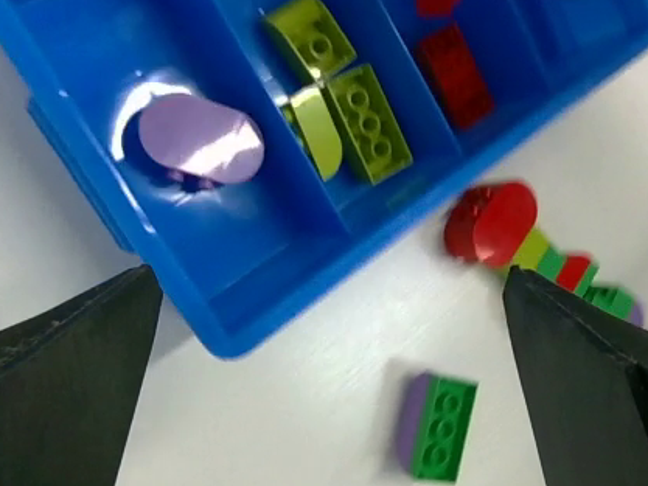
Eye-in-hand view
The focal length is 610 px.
the green lego seen at (376, 148) distance to camera: 14.4 inches
the green brick seen at (442, 432) span: 2.4 inches
longest extent of the green lego seen at (376, 148): 2.5 inches
